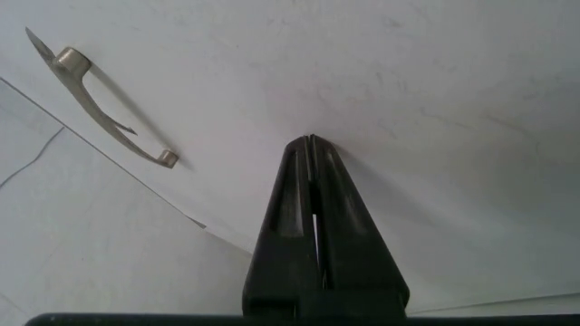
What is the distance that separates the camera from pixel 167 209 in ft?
2.915

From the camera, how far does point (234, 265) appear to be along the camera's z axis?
2.621ft
